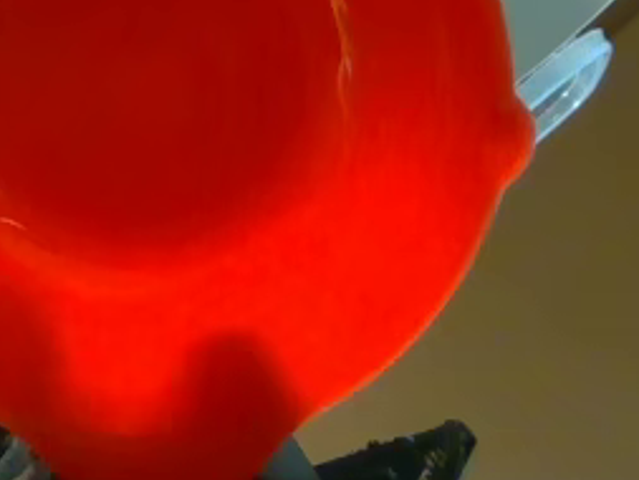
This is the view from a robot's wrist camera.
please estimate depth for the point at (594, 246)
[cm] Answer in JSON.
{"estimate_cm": 90.9}
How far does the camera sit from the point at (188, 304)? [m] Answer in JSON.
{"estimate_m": 0.096}
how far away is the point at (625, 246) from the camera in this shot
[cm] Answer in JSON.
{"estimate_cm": 90.5}
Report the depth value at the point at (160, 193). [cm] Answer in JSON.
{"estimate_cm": 9.5}
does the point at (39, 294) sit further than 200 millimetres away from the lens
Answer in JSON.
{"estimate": false}
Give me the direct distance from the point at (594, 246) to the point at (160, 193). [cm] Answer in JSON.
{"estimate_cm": 86.6}
